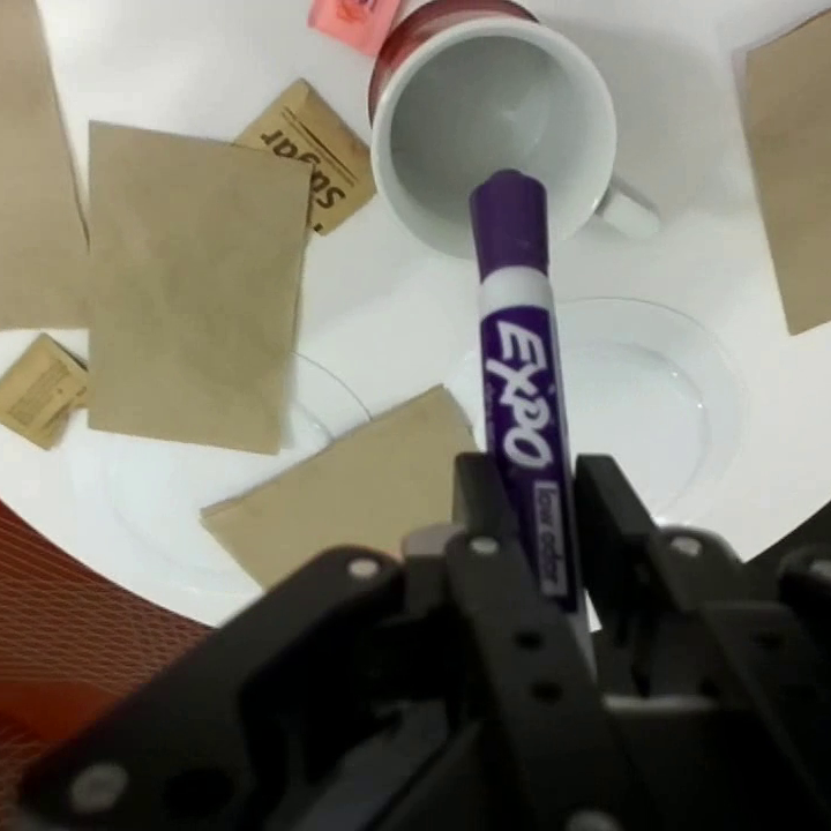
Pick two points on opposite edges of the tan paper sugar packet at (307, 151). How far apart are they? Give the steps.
True span ≈ 6.3 cm
Edges: (268, 106), (358, 210)
Span in pixels = √((358 − 268)² + (210 − 106)²) = 138 px
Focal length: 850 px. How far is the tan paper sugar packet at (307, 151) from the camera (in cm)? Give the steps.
Distance = focal length × true span / span in pixels = 850 × 6.3 / 138 = 38.8 cm
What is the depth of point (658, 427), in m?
0.491
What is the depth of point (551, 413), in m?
0.164
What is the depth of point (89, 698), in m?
1.007
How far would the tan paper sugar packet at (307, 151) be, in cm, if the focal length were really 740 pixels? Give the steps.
Distance = focal length × true span / span in pixels = 740 × 6.3 / 138 = 33.8 cm
